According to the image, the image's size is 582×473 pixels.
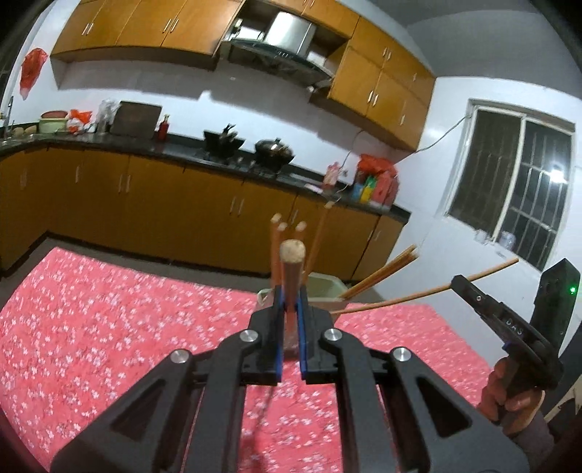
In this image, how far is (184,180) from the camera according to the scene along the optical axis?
3.899 ft

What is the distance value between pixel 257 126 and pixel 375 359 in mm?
1917

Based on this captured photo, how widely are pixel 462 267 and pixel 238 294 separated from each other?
1.708m

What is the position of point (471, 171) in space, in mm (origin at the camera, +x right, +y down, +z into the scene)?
(1599, -581, 1415)

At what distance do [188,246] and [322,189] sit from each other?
1.078 metres

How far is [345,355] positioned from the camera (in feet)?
0.219

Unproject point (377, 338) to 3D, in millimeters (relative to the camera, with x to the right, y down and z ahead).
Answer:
(211, 244, 470)

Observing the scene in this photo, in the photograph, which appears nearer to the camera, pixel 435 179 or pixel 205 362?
pixel 205 362

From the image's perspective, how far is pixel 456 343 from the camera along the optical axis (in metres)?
0.520

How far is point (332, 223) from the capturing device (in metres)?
1.656

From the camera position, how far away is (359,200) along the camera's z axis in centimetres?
193.3

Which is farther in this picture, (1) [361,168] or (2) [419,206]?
(1) [361,168]

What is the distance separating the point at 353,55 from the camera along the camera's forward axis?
50.95 inches

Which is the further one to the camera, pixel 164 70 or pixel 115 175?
pixel 164 70

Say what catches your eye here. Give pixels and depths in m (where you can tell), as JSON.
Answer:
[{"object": "dark countertop", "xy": [182, 149]}, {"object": "round wooden chopstick", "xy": [292, 277]}, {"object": "pale beige plastic utensil holder", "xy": [322, 289], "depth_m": 0.359}, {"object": "bench run orange-brown kitchen cabinets", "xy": [146, 204], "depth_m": 1.160}]

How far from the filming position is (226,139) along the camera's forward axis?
1313mm

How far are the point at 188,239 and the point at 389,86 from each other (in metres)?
2.046

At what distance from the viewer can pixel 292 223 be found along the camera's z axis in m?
1.551
